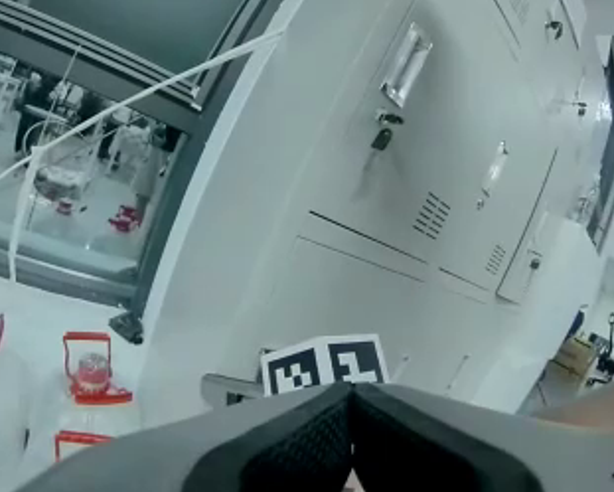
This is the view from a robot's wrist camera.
> The point at x=182, y=83 to the point at x=508, y=267, how far, in cm? Roughly is fine. Just the number.
104
> Is the point at x=182, y=83 more than 200 centimetres from where the picture was taken? Return a boolean.
False
> Which object, the point at x=561, y=204 or the point at x=579, y=291, has more distance to the camera?
point at x=579, y=291
> Estimate the camera's range to the point at x=121, y=107. Report lengths in cm. Roughly is fine. Just the number.
54
> Which is at a greater distance from the camera, the point at x=508, y=267 or the point at x=342, y=319?
point at x=508, y=267
> The point at x=279, y=133 — depth, in cm? Roughly is fine. Just the number.
39
